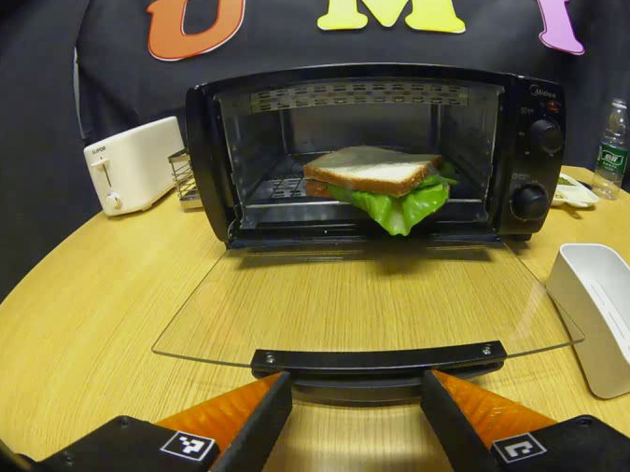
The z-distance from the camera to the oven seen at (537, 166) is 19.9 cm.
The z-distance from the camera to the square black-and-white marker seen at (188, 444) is 6.3 cm.
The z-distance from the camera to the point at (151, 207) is 47.7 cm.
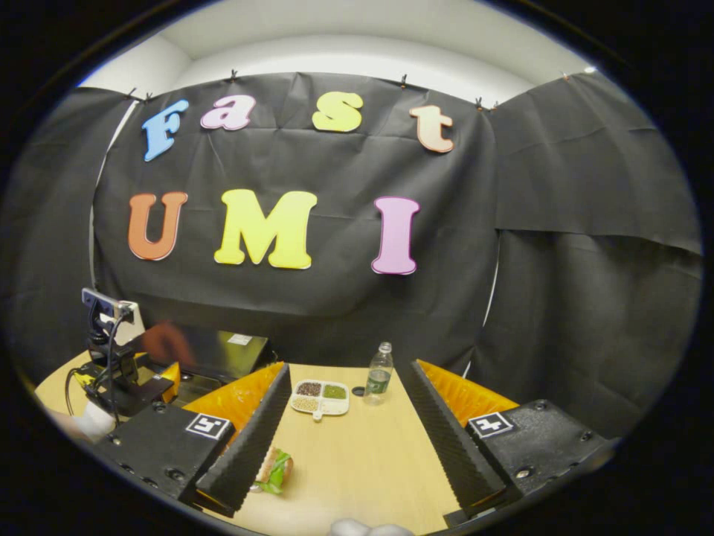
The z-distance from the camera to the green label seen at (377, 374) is 54.5 cm.
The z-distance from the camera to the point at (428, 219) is 81.5 cm.
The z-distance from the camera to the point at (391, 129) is 78.0 cm.
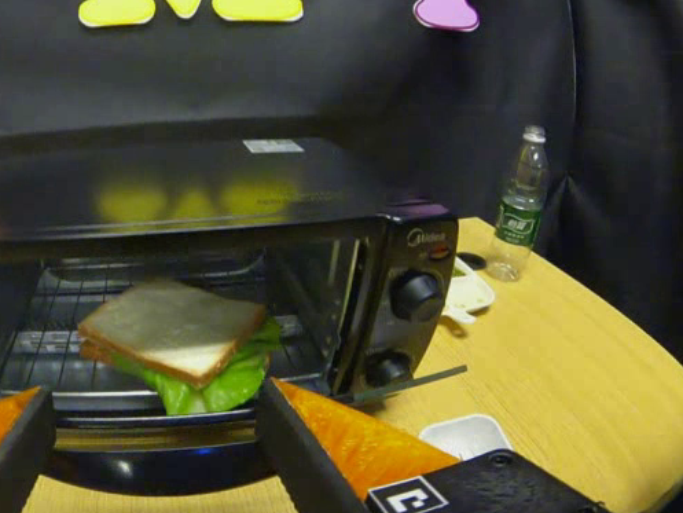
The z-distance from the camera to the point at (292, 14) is 55.3 cm.
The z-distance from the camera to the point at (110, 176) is 25.8 cm.
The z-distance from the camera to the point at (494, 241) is 56.0 cm.
